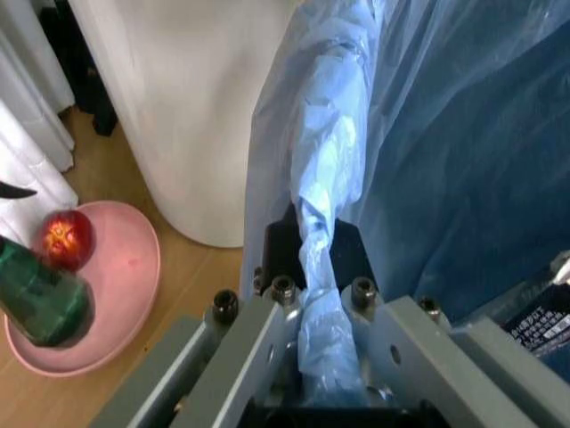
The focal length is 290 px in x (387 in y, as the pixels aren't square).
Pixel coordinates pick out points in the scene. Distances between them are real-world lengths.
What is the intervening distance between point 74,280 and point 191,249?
0.556ft

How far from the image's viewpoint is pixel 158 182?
16.81 inches

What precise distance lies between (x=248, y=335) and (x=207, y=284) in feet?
1.38

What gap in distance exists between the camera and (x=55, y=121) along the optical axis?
0.50 meters

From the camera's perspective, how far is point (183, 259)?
0.49 m

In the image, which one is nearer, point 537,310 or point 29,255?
point 537,310

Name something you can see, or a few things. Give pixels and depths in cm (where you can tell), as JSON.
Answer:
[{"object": "small red fruit", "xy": [64, 239], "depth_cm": 40.5}, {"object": "light blue bag", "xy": [319, 268]}, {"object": "pink plate", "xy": [125, 285], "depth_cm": 44.5}]

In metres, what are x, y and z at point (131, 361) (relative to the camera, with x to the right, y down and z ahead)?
(-0.220, 0.161, 0.418)

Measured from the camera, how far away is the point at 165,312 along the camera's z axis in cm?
45.1

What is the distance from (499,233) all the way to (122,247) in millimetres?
496

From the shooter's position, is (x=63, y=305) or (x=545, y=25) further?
(x=63, y=305)

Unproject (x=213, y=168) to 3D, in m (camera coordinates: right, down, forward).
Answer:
(-0.087, -0.044, 0.367)

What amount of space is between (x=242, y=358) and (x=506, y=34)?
19.8cm

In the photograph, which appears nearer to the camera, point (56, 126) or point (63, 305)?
point (63, 305)

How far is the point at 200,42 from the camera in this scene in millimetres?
256

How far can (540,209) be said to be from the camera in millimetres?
191

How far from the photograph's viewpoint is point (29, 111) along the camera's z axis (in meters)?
0.43

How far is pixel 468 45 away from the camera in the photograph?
0.17 m
